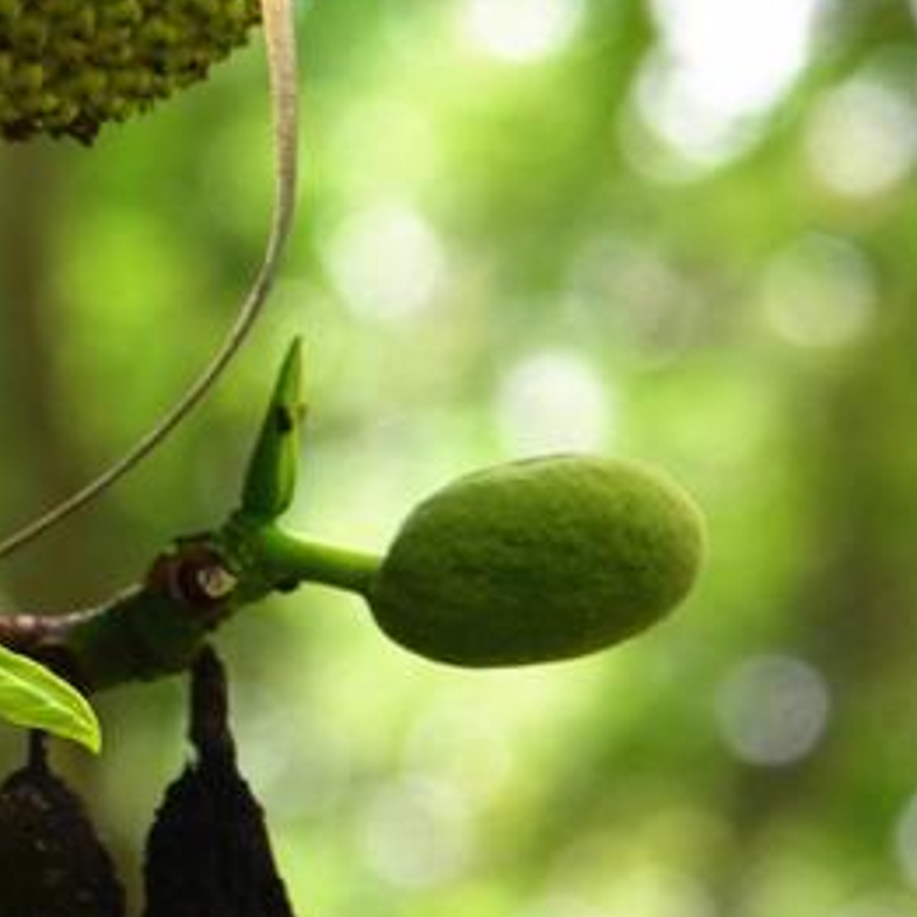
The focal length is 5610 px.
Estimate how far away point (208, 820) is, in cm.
93.2
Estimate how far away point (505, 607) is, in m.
0.898
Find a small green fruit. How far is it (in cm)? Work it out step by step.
Pixel: (537, 561)
Endpoints: (365, 600), (705, 526)
Size in the image = sqrt((705 - 365)^2 + (600 - 526)^2) = 348 px
Real size: about 5.6 cm
Depth = focal length * real size / size in the image = 5610 * 5.6 / 348 = 90.3 cm
